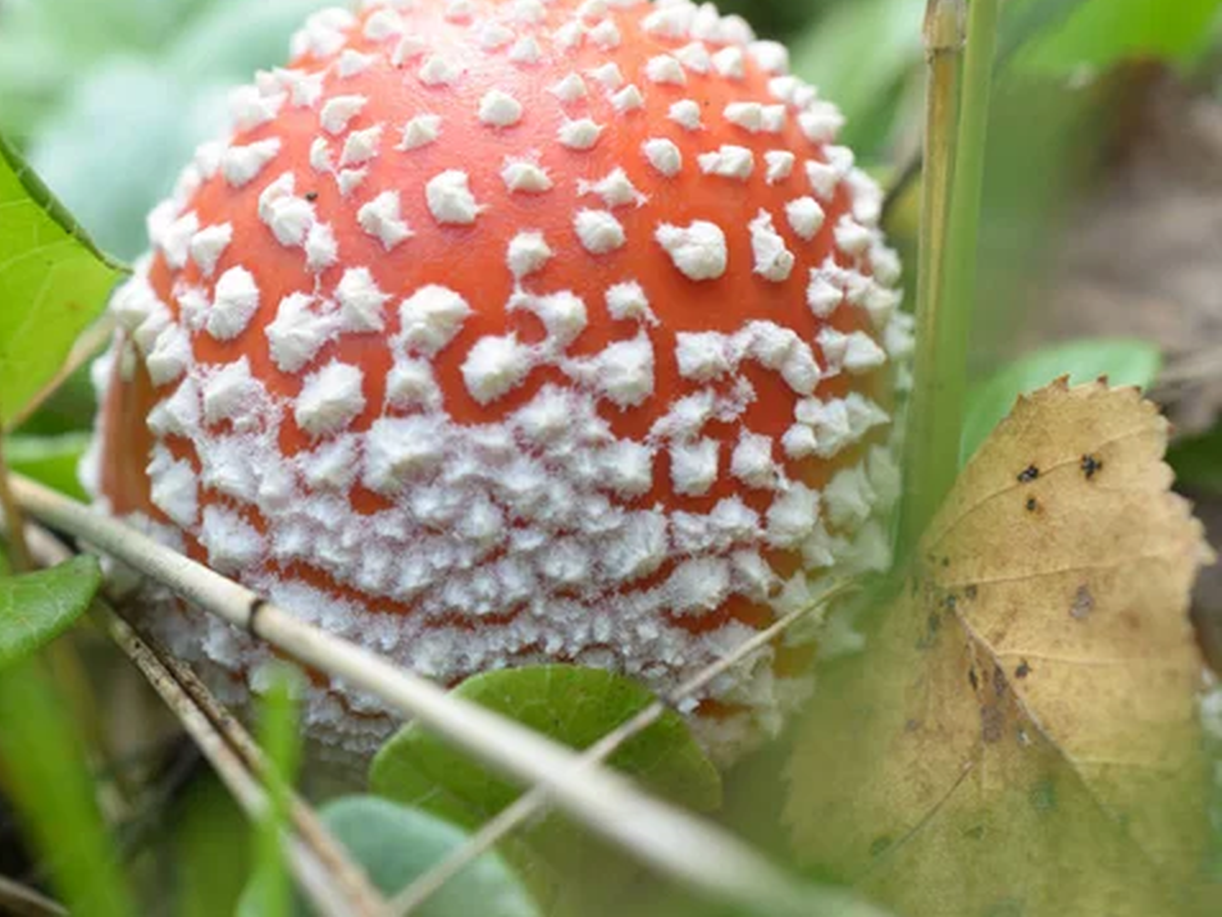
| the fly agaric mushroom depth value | 0.160 m |
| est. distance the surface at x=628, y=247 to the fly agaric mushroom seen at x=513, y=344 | 0.011 m |
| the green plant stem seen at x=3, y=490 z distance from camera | 0.179 m |
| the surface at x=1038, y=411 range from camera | 0.162 m |
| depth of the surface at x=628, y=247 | 0.162 m |
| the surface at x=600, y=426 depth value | 0.160 m |
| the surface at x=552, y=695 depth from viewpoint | 0.158 m |
